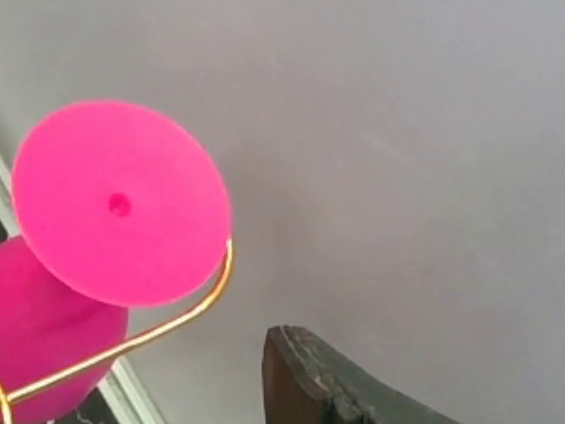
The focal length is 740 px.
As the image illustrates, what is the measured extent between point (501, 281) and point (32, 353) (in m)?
0.196

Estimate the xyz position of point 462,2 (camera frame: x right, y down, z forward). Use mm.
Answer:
(65, -77, 293)

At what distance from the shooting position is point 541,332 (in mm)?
323

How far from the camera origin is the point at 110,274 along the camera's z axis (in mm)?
222

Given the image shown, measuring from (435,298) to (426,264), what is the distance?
1.7cm

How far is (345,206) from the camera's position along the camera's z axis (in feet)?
1.223

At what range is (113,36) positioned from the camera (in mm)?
455

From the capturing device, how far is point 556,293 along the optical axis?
0.312m

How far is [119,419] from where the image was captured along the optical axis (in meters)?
0.557

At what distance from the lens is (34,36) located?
20.63 inches

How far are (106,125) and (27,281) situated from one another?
78mm

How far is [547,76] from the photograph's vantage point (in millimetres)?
282

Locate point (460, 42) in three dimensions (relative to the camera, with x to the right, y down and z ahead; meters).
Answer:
(0.066, -0.064, 0.299)

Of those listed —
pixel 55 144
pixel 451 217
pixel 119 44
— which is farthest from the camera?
pixel 119 44

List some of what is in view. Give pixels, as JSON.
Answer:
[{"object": "pink wine glass", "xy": [117, 200]}]

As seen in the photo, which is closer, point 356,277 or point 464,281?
point 464,281

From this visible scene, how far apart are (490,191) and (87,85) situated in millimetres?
292

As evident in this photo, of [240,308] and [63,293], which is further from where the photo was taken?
[240,308]
